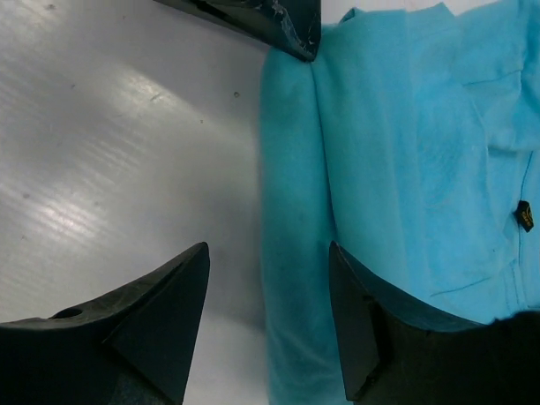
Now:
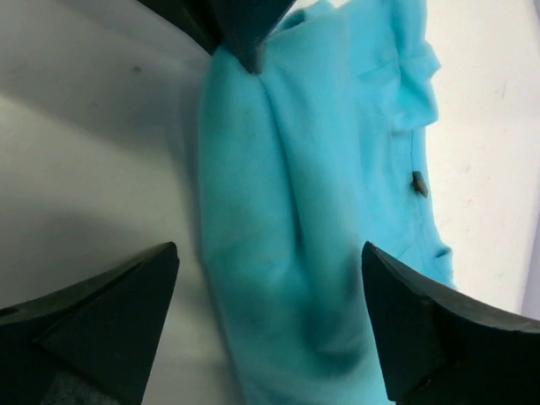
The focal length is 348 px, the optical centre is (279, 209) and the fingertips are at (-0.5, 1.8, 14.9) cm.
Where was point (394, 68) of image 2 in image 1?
[515, 81]
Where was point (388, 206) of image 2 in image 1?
[472, 227]
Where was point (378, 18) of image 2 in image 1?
[509, 27]
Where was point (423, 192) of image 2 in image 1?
[526, 226]
